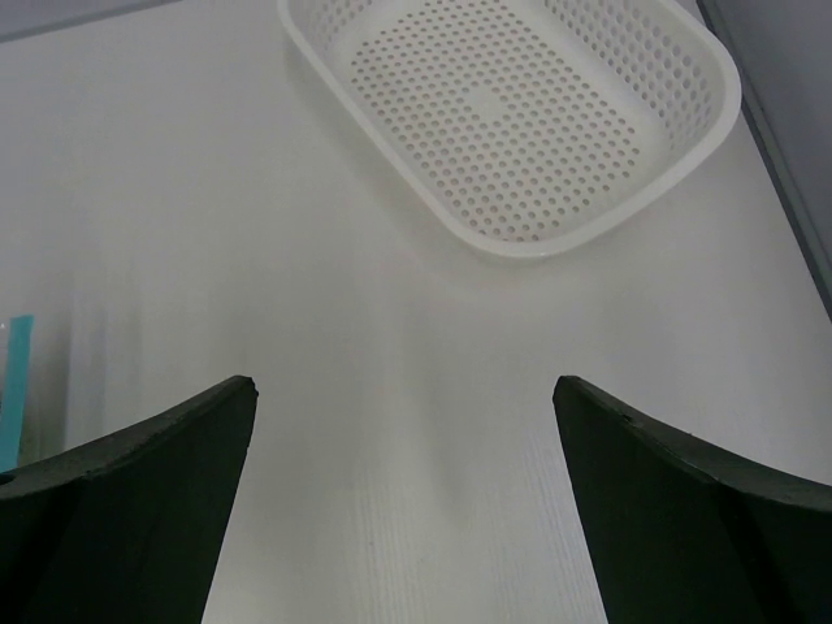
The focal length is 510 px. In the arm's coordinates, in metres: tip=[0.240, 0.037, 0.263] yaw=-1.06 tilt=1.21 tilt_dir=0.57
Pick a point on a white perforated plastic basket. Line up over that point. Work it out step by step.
White perforated plastic basket: at (538, 120)
Going straight down, the gripper lands at: (451, 449)
Gap right in the image ≈ 0.083 m
Gap up in the image ≈ 0.280 m
Image right, in the arm's axes = (cos(yaw), sin(yaw)) = (cos(-1.06), sin(-1.06)) = (0.489, -0.872)
Image up, in the arm's axes = (-sin(yaw), cos(yaw)) = (0.872, 0.489)
Move = gap right × image right + gap up × image up = 0.083 × (0.489, -0.872) + 0.280 × (0.872, 0.489) = (0.285, 0.065) m
Goal = tip + move = (0.240, 0.037) + (0.285, 0.065) = (0.525, 0.102) m
Distance to move = √(0.285² + 0.065²) = 0.292 m
Lined up to begin with (within 0.02 m)? 0.292 ≥ 0.02, so no
